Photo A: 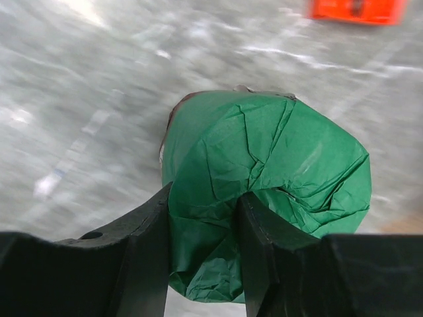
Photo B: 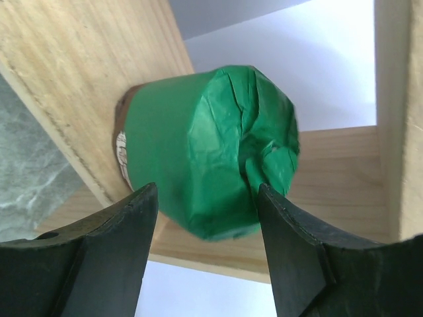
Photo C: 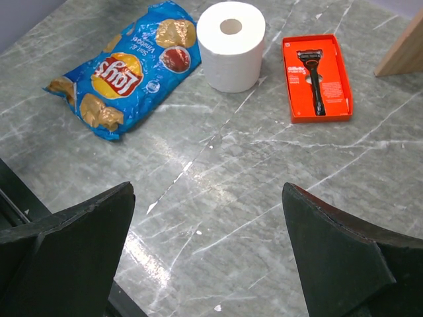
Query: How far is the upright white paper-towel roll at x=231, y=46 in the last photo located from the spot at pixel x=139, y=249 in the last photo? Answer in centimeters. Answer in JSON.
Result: {"answer_cm": 34.0}
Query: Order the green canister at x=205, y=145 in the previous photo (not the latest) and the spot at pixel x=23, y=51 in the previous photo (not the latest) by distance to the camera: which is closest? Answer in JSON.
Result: {"answer": "green canister at x=205, y=145 in the previous photo (not the latest)"}
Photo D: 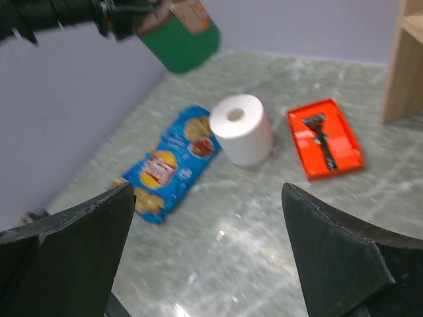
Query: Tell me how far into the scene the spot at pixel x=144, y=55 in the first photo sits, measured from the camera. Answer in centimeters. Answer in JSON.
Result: {"answer_cm": 20.0}
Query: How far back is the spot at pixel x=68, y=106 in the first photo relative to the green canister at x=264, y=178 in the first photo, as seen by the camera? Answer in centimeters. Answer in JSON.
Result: {"answer_cm": 7.2}
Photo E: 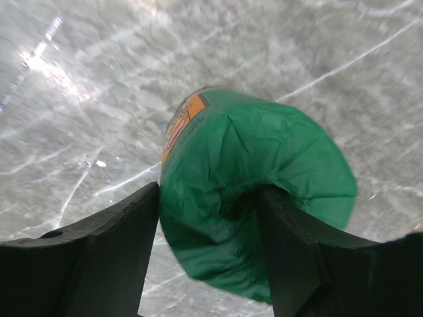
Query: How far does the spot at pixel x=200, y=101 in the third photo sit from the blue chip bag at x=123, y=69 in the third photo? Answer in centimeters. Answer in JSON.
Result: {"answer_cm": 15.4}
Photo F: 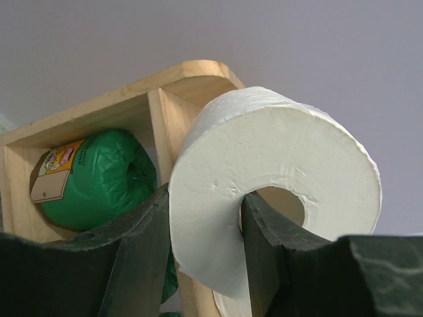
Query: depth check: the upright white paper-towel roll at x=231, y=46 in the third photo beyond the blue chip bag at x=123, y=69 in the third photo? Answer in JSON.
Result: {"answer": false}
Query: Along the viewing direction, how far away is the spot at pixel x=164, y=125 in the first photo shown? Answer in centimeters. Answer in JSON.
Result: {"answer_cm": 22.4}
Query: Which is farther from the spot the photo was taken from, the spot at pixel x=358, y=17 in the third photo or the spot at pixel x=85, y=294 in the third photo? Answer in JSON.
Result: {"answer": "spot at pixel x=358, y=17 in the third photo"}
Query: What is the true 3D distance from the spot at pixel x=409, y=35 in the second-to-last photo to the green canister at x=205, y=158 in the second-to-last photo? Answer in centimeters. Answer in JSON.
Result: {"answer_cm": 24.0}
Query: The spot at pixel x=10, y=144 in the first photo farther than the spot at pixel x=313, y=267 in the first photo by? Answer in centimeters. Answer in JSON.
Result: {"answer_cm": 14.6}
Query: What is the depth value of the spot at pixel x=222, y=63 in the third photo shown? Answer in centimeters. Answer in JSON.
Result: {"answer_cm": 40.6}
